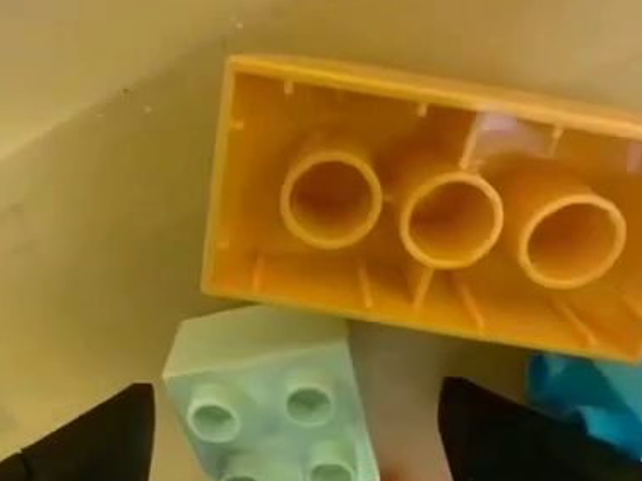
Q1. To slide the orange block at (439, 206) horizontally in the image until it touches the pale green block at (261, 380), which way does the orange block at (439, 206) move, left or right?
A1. left

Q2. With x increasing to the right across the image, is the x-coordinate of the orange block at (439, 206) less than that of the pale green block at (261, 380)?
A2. no

